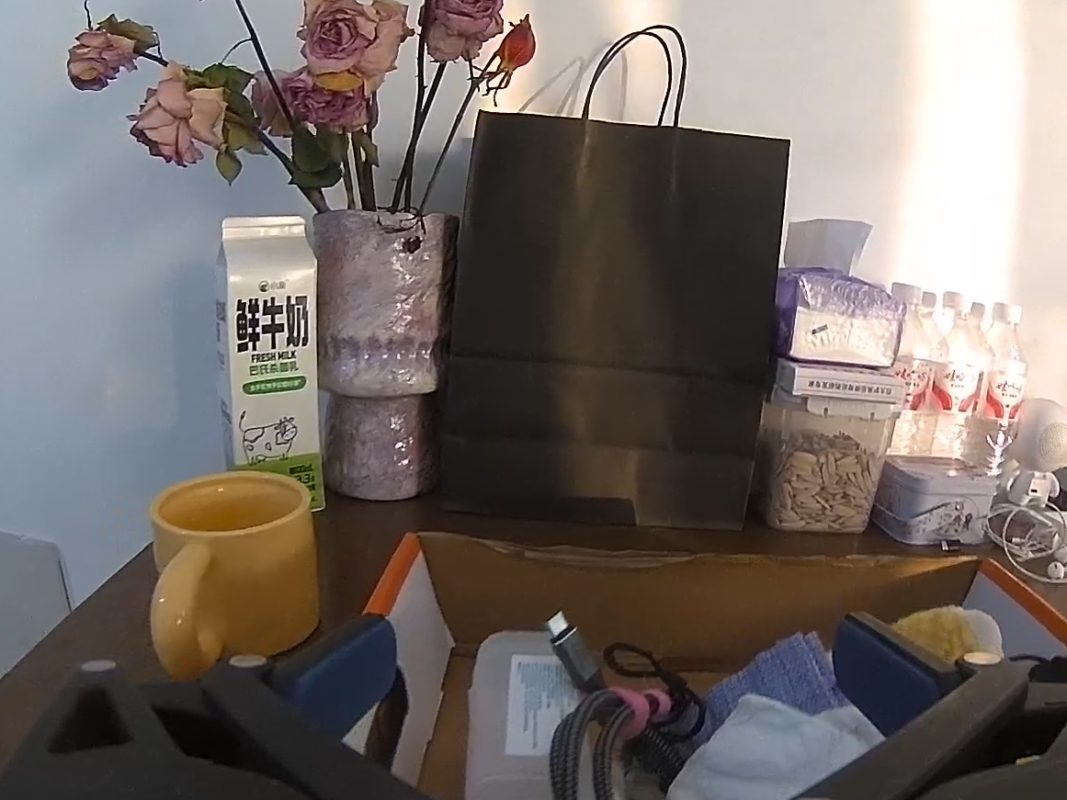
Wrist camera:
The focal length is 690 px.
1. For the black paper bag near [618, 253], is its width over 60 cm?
no
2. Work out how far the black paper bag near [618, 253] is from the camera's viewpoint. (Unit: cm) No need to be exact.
approx. 53 cm
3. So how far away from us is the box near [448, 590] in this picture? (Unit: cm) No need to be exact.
approx. 35 cm
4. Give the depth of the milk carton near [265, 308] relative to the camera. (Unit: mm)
approx. 456 mm
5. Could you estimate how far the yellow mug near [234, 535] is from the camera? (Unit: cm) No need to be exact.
approx. 30 cm
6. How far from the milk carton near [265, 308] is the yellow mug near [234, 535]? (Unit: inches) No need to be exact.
approx. 9 in
